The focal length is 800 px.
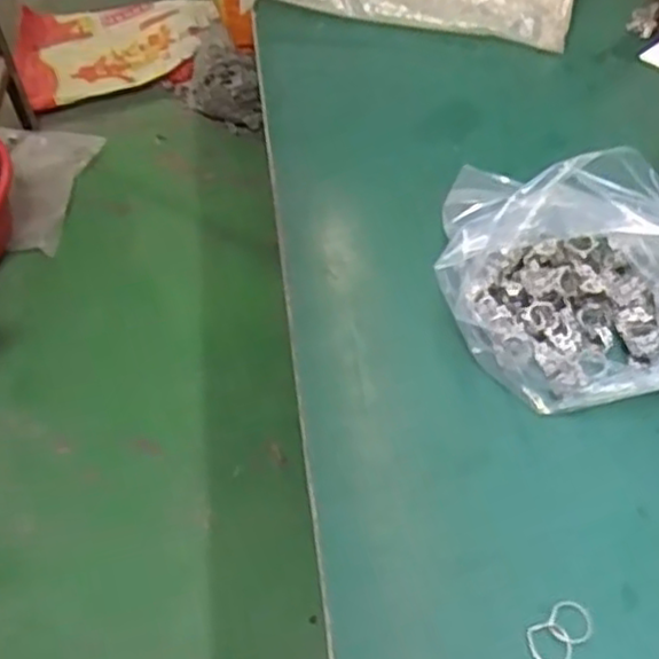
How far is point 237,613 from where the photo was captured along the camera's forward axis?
3.738 feet

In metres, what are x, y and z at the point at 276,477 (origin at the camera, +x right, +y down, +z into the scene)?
(-0.081, 0.227, 1.253)

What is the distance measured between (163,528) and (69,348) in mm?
411

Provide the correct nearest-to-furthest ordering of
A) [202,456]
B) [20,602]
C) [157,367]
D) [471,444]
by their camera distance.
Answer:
[471,444] < [20,602] < [202,456] < [157,367]

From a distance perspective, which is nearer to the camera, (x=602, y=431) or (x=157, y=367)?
(x=602, y=431)

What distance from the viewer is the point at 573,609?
420mm

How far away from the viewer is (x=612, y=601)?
423mm

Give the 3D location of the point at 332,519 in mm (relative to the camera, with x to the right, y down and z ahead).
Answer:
(2, 106, 453)

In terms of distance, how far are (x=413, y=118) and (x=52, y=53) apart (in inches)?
57.90

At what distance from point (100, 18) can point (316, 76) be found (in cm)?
140.3

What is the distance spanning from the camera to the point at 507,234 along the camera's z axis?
493 mm

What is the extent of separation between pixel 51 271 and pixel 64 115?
448mm

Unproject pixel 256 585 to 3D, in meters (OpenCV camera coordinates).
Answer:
(-0.104, 0.361, 1.160)

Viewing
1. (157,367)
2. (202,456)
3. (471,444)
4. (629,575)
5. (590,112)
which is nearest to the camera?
(629,575)

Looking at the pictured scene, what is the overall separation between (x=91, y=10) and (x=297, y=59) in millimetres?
1480

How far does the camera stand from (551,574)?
43.0 centimetres

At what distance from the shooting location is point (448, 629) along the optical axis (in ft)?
1.360

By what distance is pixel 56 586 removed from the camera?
3.955ft

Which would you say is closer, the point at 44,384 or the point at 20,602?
the point at 20,602

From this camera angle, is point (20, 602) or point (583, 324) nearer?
point (583, 324)

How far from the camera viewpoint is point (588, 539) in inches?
17.44

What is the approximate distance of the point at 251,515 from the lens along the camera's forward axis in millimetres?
1230

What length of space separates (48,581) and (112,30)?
128.9 centimetres
